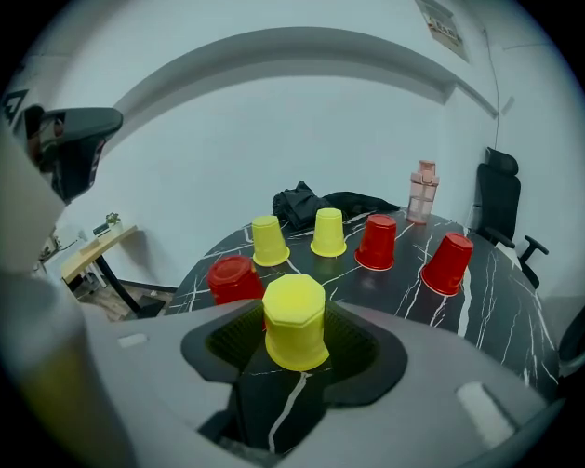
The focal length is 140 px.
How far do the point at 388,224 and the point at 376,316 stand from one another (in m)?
0.161

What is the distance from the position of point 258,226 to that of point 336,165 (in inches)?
22.19

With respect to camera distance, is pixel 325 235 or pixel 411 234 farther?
pixel 411 234

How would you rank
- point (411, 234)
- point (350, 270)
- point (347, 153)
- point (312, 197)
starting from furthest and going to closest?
point (347, 153), point (312, 197), point (411, 234), point (350, 270)

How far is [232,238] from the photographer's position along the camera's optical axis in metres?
0.360

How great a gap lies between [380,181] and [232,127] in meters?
0.790

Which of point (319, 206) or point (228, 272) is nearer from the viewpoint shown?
point (228, 272)

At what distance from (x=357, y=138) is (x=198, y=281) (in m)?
0.794

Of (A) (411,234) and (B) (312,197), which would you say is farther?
(B) (312,197)

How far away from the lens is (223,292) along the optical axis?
12.1 cm

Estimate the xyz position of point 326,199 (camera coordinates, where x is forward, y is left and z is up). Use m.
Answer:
(0.423, -0.108, 0.108)

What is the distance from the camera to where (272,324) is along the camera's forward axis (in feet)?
0.318

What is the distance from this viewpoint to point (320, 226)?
0.250 m

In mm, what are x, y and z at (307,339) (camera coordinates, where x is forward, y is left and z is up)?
(98, -12, -86)

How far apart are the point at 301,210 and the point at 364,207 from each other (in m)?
0.218

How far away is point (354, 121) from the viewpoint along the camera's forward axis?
0.513m

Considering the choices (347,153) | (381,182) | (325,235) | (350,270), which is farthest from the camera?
(381,182)

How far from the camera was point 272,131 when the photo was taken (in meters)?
0.541

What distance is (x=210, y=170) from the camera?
61.0 cm

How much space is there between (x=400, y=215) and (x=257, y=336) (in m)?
0.519

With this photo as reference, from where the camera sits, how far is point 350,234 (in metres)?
0.325

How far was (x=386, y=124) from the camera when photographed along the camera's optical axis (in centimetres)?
50.5

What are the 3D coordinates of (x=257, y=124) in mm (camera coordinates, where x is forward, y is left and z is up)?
(523, 160, 494)
